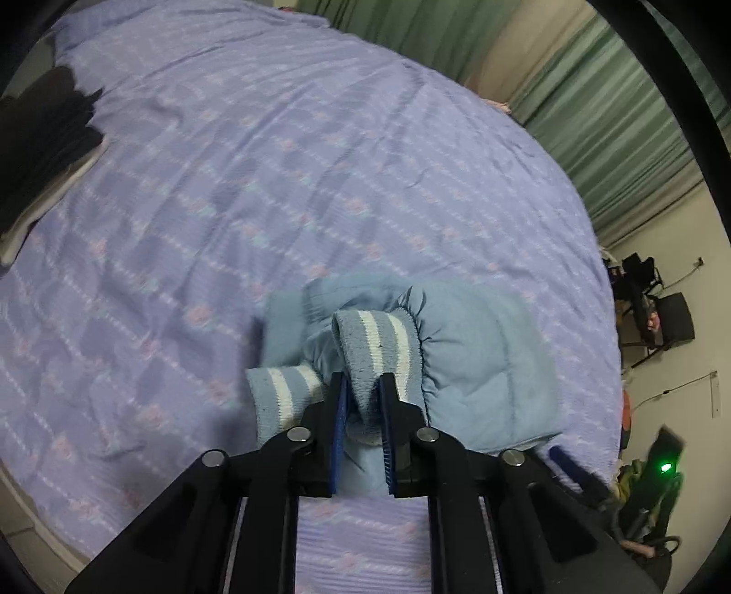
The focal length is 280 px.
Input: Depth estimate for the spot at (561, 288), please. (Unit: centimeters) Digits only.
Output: 45.3
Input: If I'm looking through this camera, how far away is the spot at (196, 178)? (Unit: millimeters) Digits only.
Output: 263
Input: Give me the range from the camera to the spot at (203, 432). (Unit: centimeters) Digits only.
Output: 18.3
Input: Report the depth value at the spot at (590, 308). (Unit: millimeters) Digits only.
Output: 510
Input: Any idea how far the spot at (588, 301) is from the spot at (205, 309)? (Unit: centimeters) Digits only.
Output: 74.1
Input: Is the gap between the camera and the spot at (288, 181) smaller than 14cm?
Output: No.
